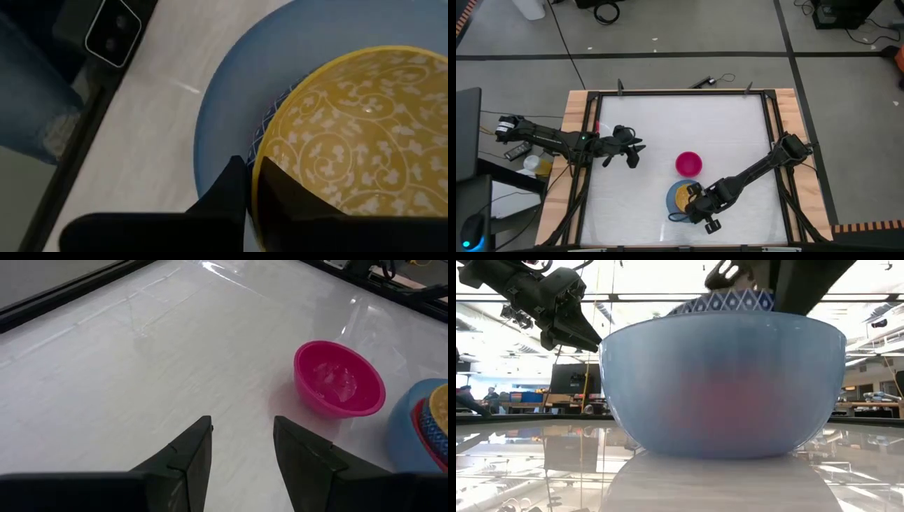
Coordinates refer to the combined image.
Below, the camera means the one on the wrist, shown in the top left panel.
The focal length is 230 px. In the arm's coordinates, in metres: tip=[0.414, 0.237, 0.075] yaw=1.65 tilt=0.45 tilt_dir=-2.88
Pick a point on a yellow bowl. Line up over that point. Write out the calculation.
Yellow bowl: at (357, 140)
Where the gripper would land: (246, 157)
Error right in the picture ~ 0.066 m
Error up in the picture ~ 0.013 m
Picture right, in the arm's axes = (cos(yaw), sin(yaw)) = (cos(1.65), sin(1.65)) = (-0.079, 0.997)
Picture up, in the arm's axes = (-sin(yaw), cos(yaw)) = (-0.997, -0.079)
Move = error right * picture right + error up * picture up = 0.066 * (-0.079, 0.997) + 0.013 * (-0.997, -0.079) = (-0.018, 0.065) m
Target = tip + move = (0.414, 0.237) + (-0.018, 0.065) = (0.396, 0.302) m
Length of the move = sqrt((-0.018)**2 + 0.065**2) = 0.067 m
Lined up already (within 0.02 m)? 0.067 >= 0.02, so no
